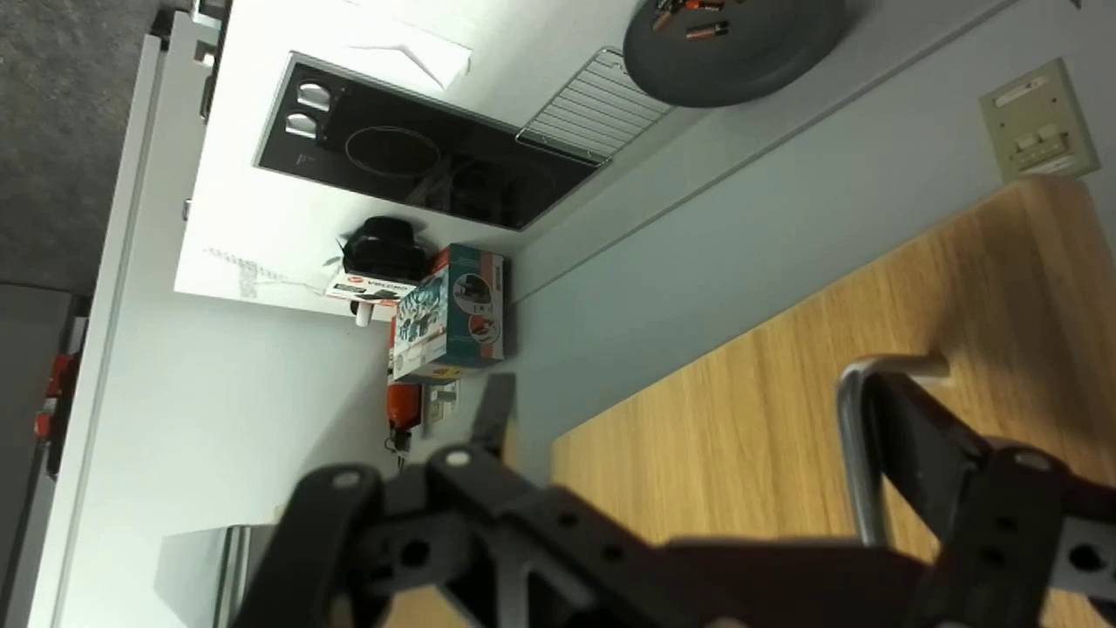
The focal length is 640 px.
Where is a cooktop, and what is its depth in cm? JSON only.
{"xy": [391, 147], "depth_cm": 100.7}
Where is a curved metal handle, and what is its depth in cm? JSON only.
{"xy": [860, 437], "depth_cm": 15.6}
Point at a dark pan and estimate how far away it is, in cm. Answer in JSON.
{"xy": [732, 52], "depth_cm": 79.7}
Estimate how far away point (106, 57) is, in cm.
206.4
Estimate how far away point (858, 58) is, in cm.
76.2
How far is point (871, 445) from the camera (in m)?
0.154
